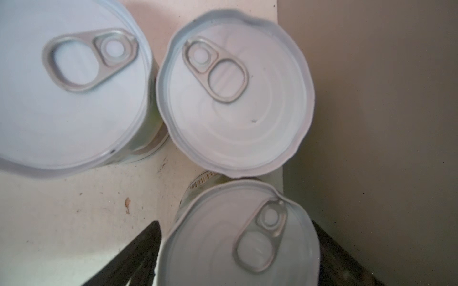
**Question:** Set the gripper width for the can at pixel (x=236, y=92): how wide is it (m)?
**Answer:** 0.074m.

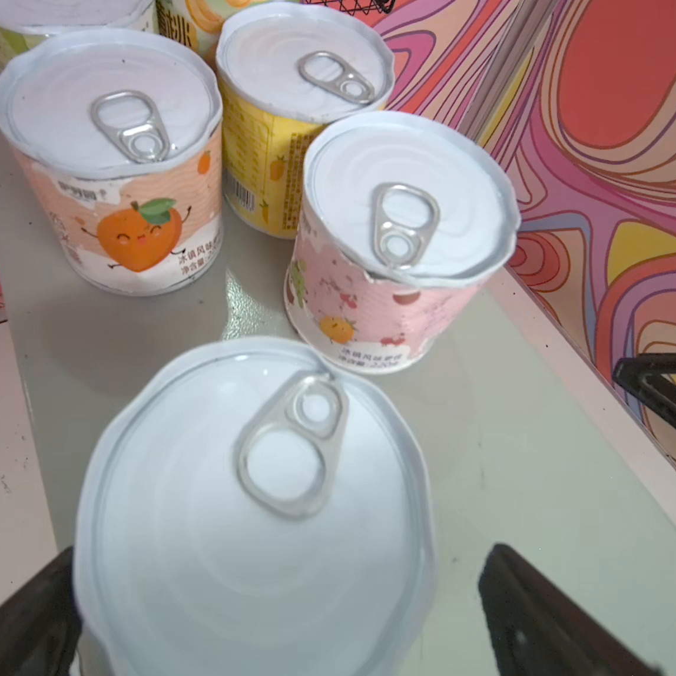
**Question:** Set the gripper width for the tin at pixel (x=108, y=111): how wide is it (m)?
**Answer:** 0.071m.

